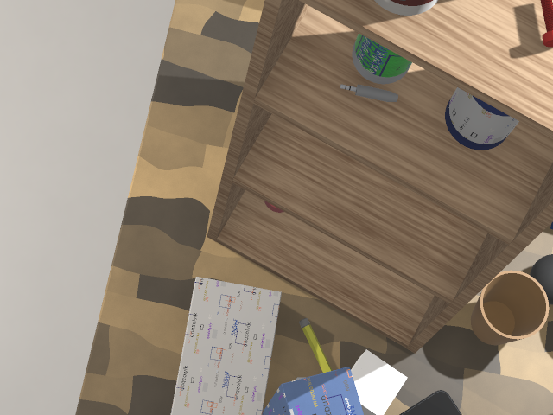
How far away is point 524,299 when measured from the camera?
1523mm

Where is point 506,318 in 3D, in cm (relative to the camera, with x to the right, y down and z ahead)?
(25.8, 12.5, 155.6)

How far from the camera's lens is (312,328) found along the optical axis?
1525 millimetres

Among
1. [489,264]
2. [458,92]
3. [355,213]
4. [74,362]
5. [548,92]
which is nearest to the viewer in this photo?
[548,92]

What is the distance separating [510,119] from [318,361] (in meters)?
0.506

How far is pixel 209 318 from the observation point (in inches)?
58.34

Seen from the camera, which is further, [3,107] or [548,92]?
[3,107]

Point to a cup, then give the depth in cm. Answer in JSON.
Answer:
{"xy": [510, 309], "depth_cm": 155.9}

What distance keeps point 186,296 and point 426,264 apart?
31.1 cm

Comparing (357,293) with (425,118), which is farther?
(357,293)

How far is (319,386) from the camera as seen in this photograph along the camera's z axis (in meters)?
1.306

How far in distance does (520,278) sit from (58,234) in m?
0.889

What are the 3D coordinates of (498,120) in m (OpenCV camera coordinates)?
(0.174, -0.068, 1.089)

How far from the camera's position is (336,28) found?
117.2 cm

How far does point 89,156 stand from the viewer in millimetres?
2195

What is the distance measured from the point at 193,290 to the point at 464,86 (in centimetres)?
60.9

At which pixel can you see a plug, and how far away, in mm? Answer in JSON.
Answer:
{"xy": [372, 92], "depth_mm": 1148}

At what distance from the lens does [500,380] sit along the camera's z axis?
5.045 feet

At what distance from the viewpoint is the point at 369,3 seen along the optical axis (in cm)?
95.1
